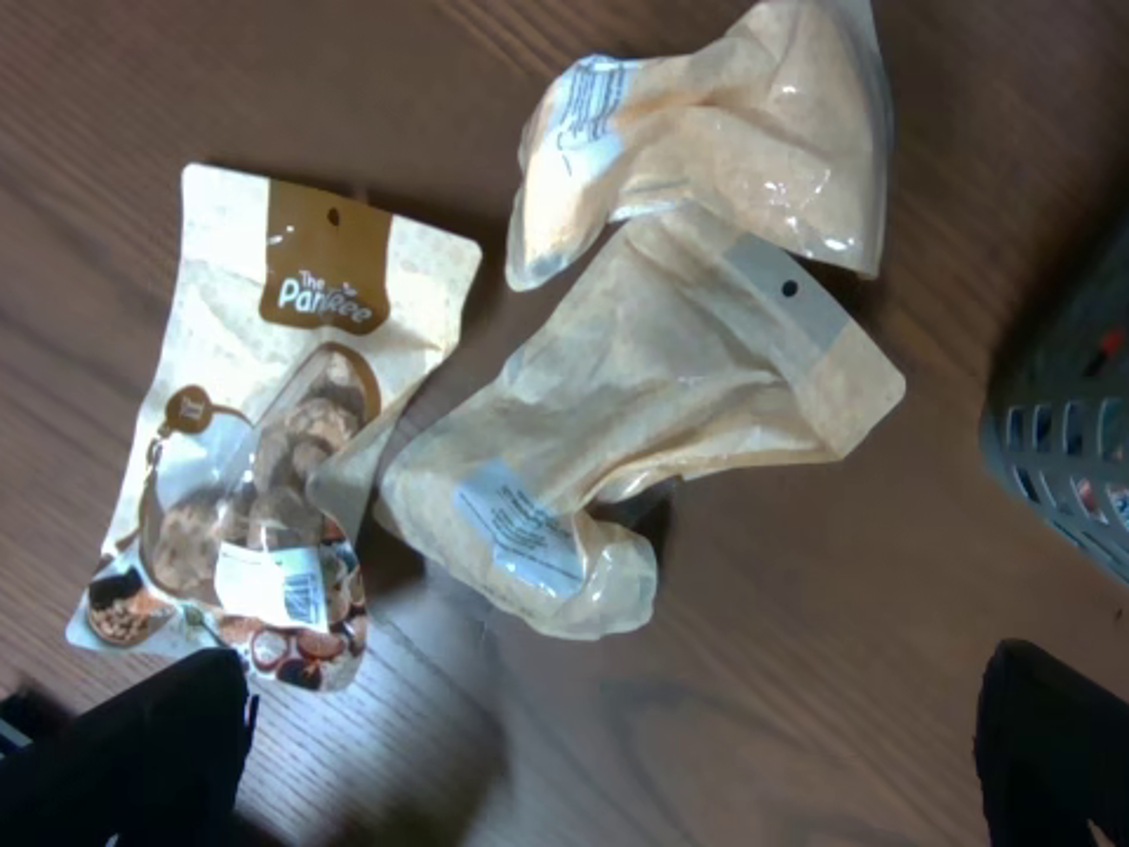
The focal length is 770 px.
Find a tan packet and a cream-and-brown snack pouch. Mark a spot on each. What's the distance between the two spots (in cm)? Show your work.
Tan packet: at (699, 368), depth ≈ 33.6 cm
Cream-and-brown snack pouch: at (323, 283), depth ≈ 35.6 cm
Difference in the image plane ≈ 17.7 cm
Depth difference = 35.6 - 33.6 = 2.0 cm
Distance = √(difference in the image plane² + depth difference²) = √(17.7² + 2.0²) = 17.8 cm
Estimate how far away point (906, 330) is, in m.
0.377
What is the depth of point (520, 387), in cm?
36.7
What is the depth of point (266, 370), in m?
0.365
